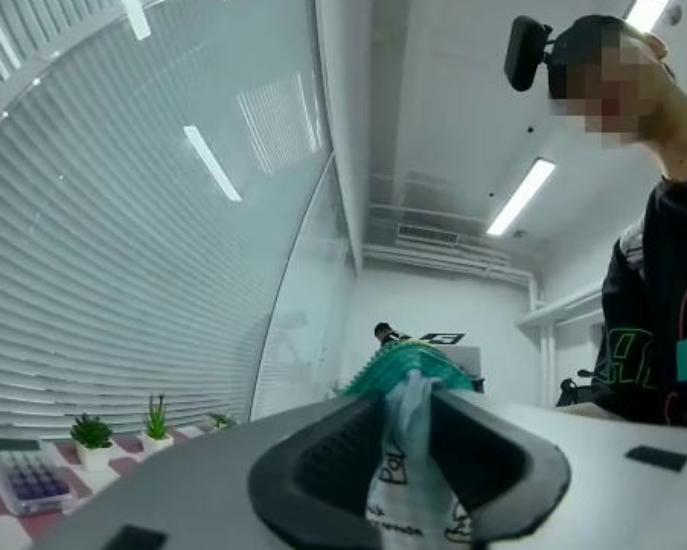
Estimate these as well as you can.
Input: Checking: how far is the spot at pixel (401, 140) from the spot at pixel (267, 357)? (Unit: m)
Output: Roughly 2.4 m in a straight line.
Input: Quick check: how far is the spot at pixel (319, 313) from the spot at pixel (226, 87)? (Unit: m)
Output: About 1.5 m, straight-line.
Input: distance from camera to the spot at pixel (267, 357)? (Unit: m)
Output: It's about 1.1 m away.
Input: Which sits in front relative to the camera, the spot at pixel (226, 87) or the spot at pixel (319, 313)?
Output: I'd say the spot at pixel (226, 87).
Input: What's the z-distance of the spot at pixel (407, 258) from the camera? (Unit: m)
Output: 3.3 m or so.
Input: Which one is closer to the lens, the spot at pixel (401, 140) or the spot at pixel (279, 125), in this image?
Output: The nearer one is the spot at pixel (279, 125).
